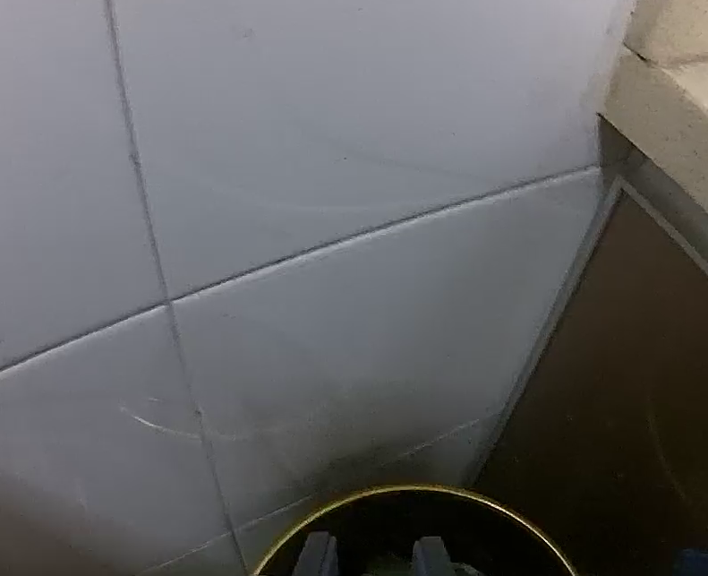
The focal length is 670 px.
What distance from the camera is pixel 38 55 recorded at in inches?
5.76

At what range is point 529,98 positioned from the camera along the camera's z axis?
0.243 m

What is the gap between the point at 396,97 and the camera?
214 millimetres

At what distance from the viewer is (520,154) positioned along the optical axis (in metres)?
0.265

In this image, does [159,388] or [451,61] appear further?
[159,388]

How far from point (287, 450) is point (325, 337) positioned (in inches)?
3.29

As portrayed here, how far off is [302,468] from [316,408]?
0.055m

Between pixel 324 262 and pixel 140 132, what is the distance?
0.096 meters

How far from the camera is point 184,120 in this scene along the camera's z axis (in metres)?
0.182

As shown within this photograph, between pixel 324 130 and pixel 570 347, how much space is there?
0.741ft

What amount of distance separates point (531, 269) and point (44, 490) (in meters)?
0.253

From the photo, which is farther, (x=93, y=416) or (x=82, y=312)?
(x=93, y=416)

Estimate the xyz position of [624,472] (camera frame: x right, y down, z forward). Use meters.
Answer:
(0.156, 0.103, 0.353)

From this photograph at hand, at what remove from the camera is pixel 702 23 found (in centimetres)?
23.7

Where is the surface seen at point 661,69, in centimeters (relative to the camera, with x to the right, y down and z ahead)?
(12.0, -9.2, 23.9)

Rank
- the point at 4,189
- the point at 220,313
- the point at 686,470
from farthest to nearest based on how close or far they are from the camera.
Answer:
the point at 686,470 > the point at 220,313 > the point at 4,189

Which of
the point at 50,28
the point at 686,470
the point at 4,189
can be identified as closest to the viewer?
the point at 50,28

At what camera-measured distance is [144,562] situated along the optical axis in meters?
0.344

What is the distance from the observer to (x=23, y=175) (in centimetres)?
16.6

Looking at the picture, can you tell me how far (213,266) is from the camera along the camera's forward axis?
22.7cm

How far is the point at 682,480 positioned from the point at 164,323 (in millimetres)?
268

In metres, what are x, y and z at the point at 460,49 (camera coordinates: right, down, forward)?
(0.034, -0.080, 0.212)

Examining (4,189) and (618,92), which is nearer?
(4,189)
